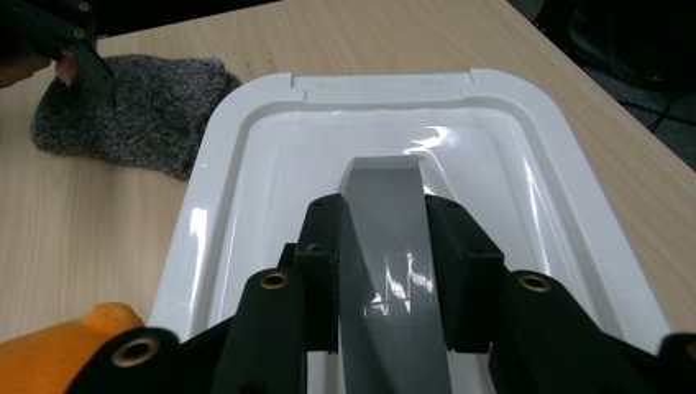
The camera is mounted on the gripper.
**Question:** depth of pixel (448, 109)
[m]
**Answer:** About 0.180m from the camera.

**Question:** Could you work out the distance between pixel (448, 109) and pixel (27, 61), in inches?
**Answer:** About 12.5in apart.

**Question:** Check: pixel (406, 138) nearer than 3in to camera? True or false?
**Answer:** False.

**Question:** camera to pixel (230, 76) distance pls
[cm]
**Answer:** Close to 36.5cm.

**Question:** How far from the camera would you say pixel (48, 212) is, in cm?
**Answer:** I'd estimate 30.3cm.

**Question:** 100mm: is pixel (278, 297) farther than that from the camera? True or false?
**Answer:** False.

